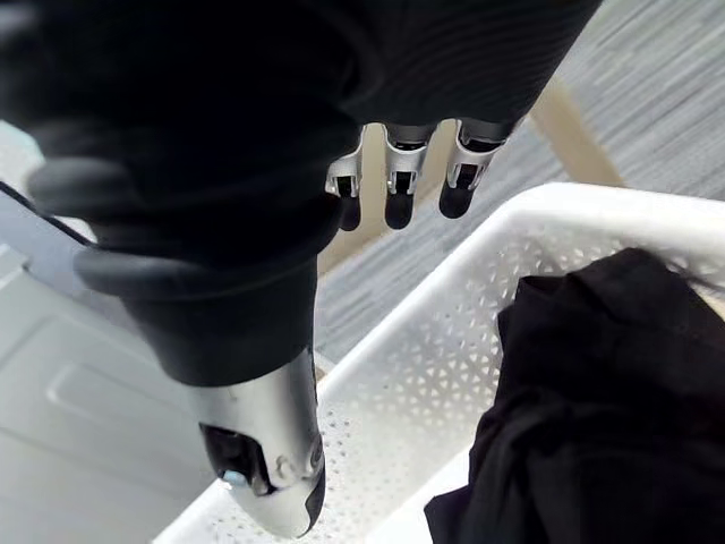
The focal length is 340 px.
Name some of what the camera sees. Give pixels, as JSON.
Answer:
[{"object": "perforated basket wall", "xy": [397, 379]}]

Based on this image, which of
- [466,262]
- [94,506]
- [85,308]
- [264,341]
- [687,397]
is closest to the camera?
[264,341]

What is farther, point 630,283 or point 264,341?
point 630,283

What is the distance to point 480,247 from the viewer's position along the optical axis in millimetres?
185

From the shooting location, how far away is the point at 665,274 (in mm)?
124

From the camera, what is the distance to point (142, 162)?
0.145ft

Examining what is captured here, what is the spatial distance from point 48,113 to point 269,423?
62mm

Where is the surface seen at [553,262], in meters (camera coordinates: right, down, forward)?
(0.106, -0.013, 0.183)

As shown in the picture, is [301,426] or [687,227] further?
[687,227]

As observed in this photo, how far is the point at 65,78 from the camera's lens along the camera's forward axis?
38 millimetres

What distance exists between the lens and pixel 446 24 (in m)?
0.053

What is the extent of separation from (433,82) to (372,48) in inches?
0.76

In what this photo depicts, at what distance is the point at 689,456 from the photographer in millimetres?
102

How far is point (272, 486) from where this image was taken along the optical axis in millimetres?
81

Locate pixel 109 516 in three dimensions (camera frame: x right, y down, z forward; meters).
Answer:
(-0.225, 0.212, 0.315)

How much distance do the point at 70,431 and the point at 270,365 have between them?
395mm

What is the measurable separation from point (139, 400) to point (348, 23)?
0.465m

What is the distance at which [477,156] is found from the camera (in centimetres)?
13.4
